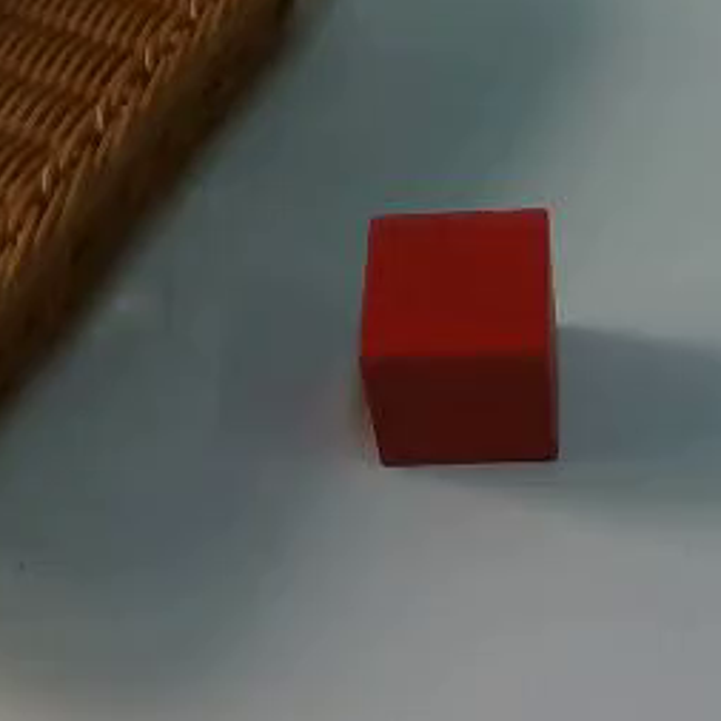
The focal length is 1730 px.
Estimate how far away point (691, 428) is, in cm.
47.8
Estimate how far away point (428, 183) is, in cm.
55.0
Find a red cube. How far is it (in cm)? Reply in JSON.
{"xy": [460, 320], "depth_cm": 44.1}
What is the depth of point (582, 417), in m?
0.484
